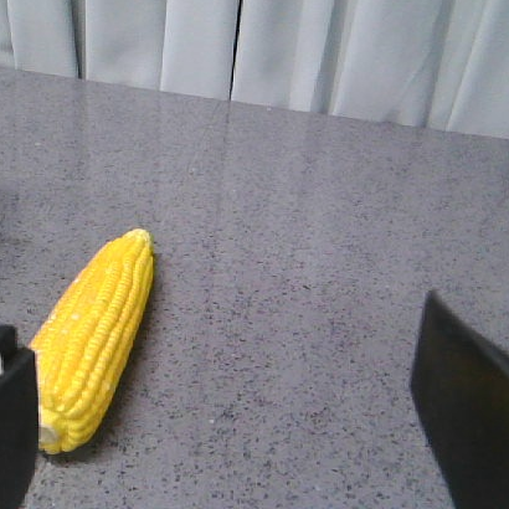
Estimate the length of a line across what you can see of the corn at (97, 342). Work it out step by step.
Actual size: about 5.0 cm
Opposite edges: (46, 321), (129, 355)
Size in the image = sqrt((129 - 46)^2 + (355 - 321)^2) = 90 px
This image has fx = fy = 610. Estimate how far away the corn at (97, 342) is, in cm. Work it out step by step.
Depth = focal length * actual size / size in the image = 610 * 5.0 / 90 = 33.9 cm
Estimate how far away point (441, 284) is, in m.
0.467
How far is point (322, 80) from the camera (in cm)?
74.0
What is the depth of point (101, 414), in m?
0.308
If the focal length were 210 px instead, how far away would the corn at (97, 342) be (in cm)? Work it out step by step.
Depth = focal length * actual size / size in the image = 210 * 5.0 / 90 = 11.7 cm
